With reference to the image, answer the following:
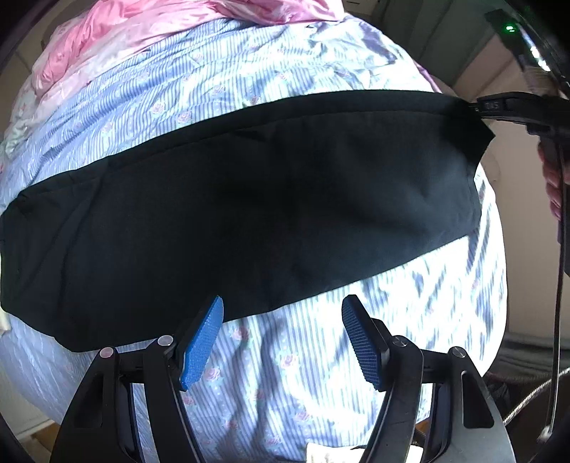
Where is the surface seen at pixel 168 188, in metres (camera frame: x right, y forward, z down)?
(-0.136, 0.231, -0.064)

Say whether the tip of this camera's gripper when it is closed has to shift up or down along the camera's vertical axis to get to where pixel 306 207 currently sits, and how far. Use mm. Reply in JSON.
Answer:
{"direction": "up", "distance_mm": 71}

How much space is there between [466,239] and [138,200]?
18.25 inches

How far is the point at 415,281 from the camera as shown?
0.779ft

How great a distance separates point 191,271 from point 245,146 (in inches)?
6.02

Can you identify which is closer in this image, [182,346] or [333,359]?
[182,346]

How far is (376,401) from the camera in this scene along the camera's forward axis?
22.1 cm

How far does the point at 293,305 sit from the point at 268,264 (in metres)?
0.053

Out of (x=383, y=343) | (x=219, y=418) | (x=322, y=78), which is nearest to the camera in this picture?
(x=383, y=343)

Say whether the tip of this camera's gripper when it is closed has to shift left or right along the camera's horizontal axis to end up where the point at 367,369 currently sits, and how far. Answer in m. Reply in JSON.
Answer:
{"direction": "right", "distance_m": 0.036}

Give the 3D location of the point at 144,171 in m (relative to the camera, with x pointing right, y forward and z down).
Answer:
(-0.180, 0.235, -0.092)

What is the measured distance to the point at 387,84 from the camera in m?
0.272

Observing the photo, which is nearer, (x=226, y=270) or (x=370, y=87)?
(x=226, y=270)

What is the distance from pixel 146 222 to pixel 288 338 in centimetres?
21.6

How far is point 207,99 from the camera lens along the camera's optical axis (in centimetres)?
26.3

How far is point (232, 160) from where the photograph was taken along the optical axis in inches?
9.06

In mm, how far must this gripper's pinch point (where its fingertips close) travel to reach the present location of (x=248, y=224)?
114

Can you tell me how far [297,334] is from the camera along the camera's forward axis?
23.0 centimetres

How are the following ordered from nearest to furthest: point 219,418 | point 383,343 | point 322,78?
point 383,343
point 219,418
point 322,78

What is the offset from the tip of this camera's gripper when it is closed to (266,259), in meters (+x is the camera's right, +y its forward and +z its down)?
(-0.016, 0.096, -0.017)

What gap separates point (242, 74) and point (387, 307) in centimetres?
39.9

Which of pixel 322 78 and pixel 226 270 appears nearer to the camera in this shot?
pixel 226 270

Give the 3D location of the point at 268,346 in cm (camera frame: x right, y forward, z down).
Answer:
(-1.6, 22.9, 11.9)

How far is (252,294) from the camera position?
0.222m

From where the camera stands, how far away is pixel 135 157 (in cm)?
23.4

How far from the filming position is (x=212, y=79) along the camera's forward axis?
26.5 cm
